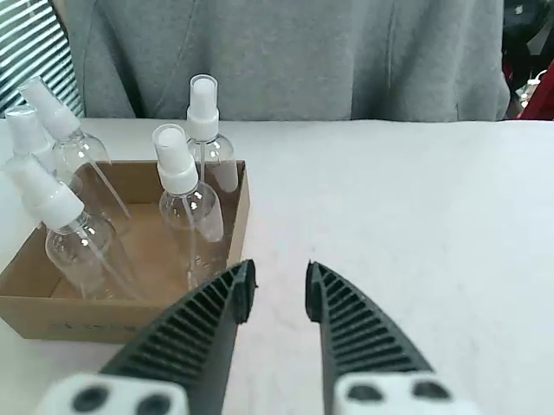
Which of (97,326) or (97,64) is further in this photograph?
(97,64)

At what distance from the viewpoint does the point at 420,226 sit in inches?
15.49

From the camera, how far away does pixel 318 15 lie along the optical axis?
1.426ft

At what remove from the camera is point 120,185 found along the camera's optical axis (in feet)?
1.27

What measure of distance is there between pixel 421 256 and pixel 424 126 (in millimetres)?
217

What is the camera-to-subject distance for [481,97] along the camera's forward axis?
53.6 centimetres

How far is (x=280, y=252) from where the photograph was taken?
0.37 m

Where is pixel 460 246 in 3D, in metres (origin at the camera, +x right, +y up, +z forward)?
(0.166, -0.037, 0.372)

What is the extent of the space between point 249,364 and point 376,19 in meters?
0.40

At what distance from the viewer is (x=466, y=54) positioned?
50.0cm

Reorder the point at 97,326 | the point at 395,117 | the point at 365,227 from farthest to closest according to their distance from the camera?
the point at 395,117, the point at 365,227, the point at 97,326

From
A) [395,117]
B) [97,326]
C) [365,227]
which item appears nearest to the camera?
[97,326]

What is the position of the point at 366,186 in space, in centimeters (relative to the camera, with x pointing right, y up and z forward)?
(9.1, 2.4, 43.5)

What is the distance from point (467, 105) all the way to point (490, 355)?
1.226 feet

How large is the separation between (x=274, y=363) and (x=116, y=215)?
223 mm

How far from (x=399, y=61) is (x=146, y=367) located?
1.671ft

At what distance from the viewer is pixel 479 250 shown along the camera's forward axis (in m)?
0.37

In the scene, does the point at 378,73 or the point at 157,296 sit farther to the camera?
the point at 378,73

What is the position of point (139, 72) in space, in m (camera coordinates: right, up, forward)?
(-0.198, 0.185, 0.534)

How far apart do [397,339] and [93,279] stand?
239 millimetres

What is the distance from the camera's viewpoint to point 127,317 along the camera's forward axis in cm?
26.9

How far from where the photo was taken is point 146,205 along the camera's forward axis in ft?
1.35

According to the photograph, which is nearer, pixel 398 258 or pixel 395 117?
pixel 398 258
